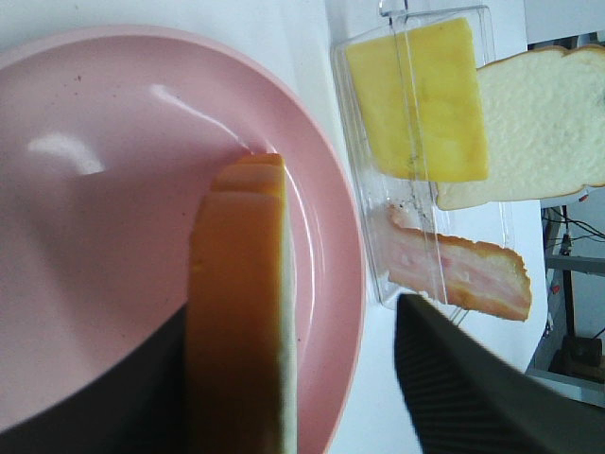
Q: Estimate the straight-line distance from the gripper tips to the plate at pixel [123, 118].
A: Approximately 0.103 meters.
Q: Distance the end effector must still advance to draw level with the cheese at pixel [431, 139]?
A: Roughly 0.145 meters ahead of the tips.
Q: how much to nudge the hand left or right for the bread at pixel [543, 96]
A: Looks like 0.165 meters right.
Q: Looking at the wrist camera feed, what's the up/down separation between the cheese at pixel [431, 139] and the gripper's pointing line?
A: Just 0.017 meters up.
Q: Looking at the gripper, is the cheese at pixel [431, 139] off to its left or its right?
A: Right, I think.
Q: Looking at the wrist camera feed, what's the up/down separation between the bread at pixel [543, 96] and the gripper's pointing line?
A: Offset is 0.029 meters up.
